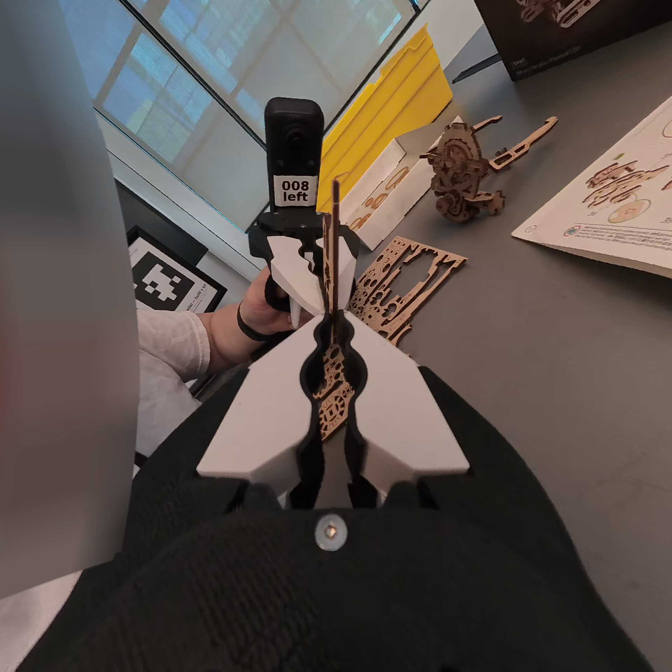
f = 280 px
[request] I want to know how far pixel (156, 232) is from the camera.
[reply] Around 1288 mm.
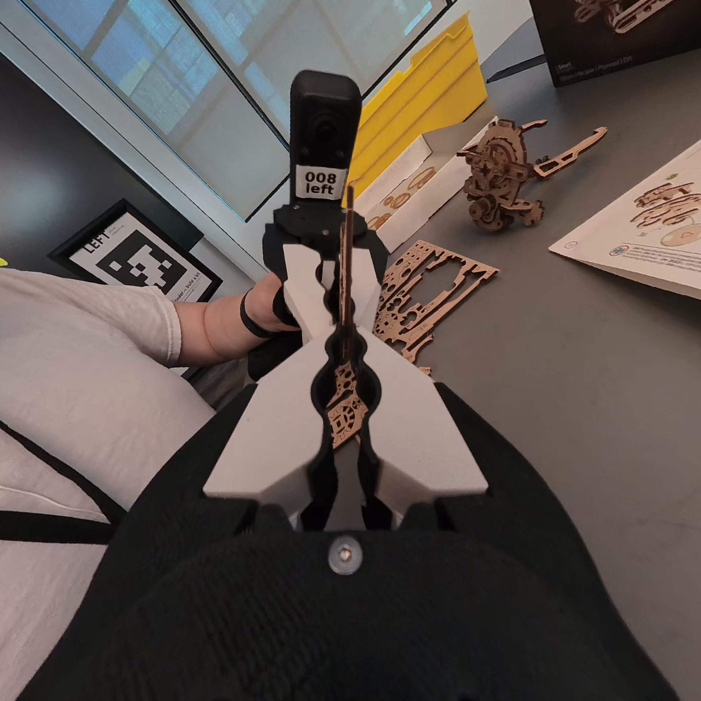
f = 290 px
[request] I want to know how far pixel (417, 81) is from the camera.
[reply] Around 417 mm.
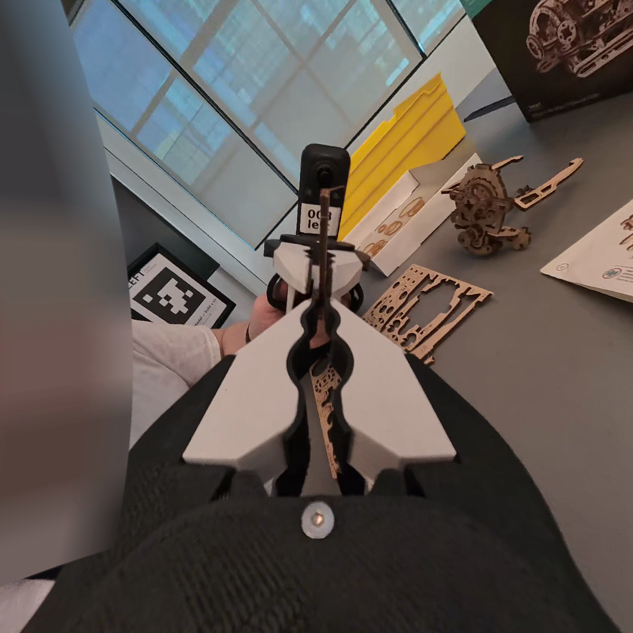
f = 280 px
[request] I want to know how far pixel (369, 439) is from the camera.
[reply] Around 67 mm.
